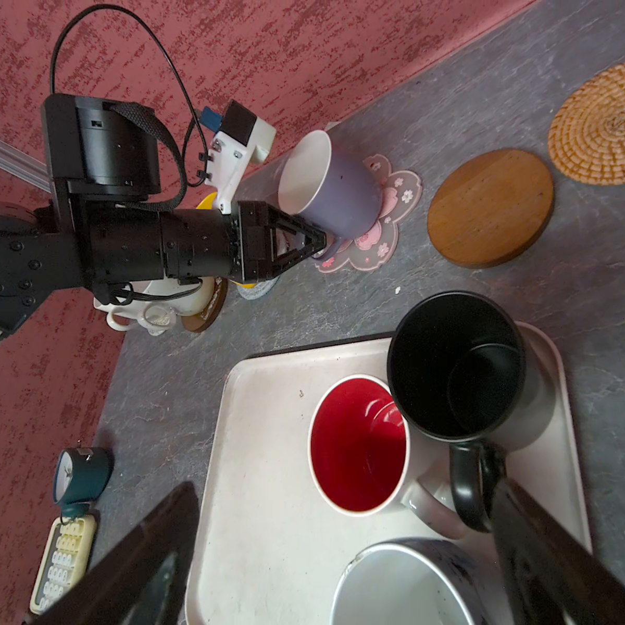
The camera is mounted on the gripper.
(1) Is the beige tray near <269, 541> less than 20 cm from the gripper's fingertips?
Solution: no
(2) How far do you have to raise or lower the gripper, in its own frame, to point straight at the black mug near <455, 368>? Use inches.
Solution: For the arm to point straight at the black mug near <455, 368>, its up/down shift in the gripper's frame is 3.2 in down.
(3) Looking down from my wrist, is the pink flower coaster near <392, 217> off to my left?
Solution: no
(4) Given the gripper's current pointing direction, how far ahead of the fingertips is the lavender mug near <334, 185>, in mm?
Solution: 289 mm along the approach axis.
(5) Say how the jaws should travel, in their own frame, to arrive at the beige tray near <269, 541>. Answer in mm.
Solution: The fingertips will meet the beige tray near <269, 541> after a gripper-frame move of 72 mm left, 266 mm down and 153 mm forward.
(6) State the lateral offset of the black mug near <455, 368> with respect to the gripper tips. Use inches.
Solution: Around 3.6 in right.
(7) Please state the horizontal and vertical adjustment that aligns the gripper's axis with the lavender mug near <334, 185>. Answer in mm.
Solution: It's 8 mm left and 34 mm up in the gripper's frame.
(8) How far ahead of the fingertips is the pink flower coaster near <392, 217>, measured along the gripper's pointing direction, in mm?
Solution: Approximately 335 mm.
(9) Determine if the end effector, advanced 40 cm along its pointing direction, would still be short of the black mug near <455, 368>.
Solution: no
